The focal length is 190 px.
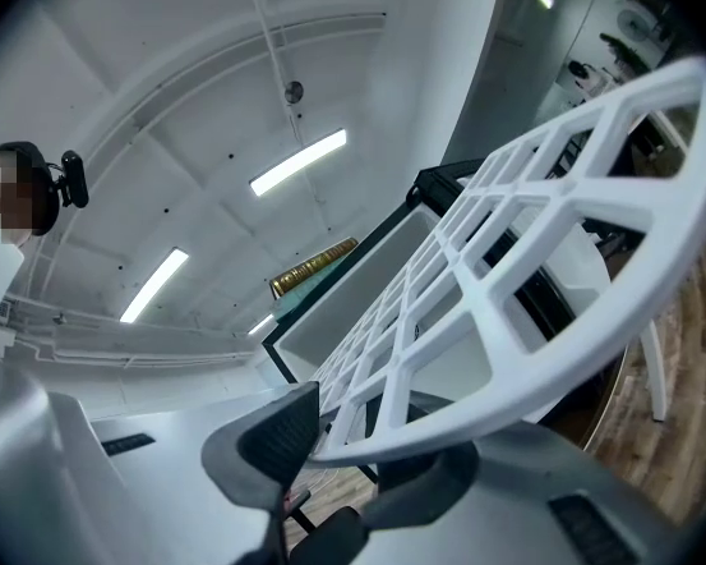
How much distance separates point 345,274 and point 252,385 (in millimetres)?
5282

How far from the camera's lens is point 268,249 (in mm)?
3780

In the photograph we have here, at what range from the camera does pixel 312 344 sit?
0.376 metres

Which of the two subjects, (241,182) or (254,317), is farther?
(254,317)

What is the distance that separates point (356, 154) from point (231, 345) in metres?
5.136

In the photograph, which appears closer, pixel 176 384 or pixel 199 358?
pixel 176 384

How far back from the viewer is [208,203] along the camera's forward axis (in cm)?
213.1

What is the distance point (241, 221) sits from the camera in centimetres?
278.9

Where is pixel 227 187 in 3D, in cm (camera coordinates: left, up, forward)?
(167.6, 130.3, 217.1)

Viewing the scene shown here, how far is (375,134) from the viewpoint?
2.873 m

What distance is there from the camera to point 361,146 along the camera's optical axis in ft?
10.084

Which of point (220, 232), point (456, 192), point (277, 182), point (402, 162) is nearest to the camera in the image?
point (456, 192)

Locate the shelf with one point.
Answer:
[539,240]

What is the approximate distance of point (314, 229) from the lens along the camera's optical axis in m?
4.363

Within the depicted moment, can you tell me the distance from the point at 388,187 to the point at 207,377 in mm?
5499

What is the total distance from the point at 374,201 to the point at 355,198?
0.527 metres

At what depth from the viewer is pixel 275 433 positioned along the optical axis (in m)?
0.062

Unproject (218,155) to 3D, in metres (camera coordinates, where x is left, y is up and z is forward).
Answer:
(1.571, 1.530, 1.761)
